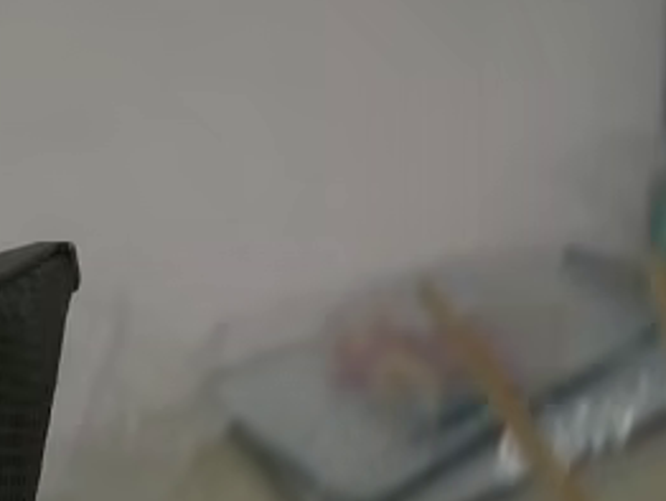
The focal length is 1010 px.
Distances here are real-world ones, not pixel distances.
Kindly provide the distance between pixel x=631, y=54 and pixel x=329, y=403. Roughly 50.5cm.
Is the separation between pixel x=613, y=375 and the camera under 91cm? Yes.
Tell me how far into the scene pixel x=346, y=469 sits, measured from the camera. Roughly 59.5cm.
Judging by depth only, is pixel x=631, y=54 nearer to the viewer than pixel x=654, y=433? No.
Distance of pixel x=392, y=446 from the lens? Roughly 60.1cm.
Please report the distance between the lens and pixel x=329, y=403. Roughly 64.0cm.
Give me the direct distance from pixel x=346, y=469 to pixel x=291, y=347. Roughly 12.1cm.
